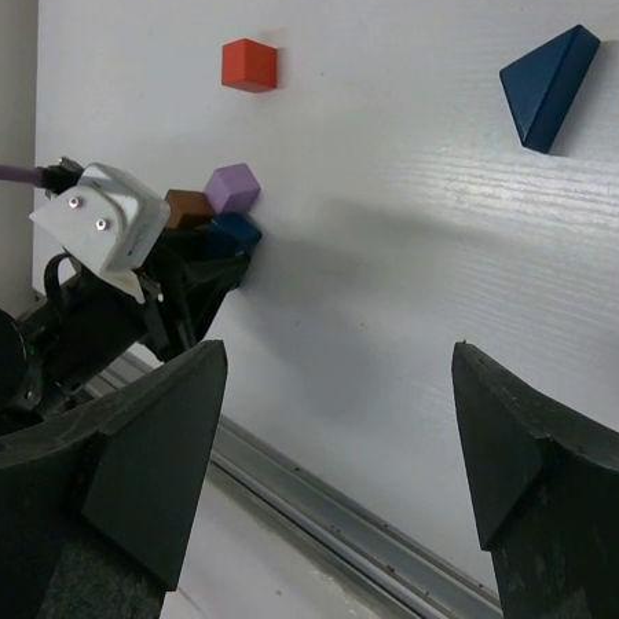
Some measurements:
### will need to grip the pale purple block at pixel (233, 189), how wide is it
Best guess: 0.044 metres.

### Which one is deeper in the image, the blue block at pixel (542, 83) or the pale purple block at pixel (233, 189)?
The pale purple block is further.

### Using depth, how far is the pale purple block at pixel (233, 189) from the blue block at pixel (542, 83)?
I get 0.250 metres.

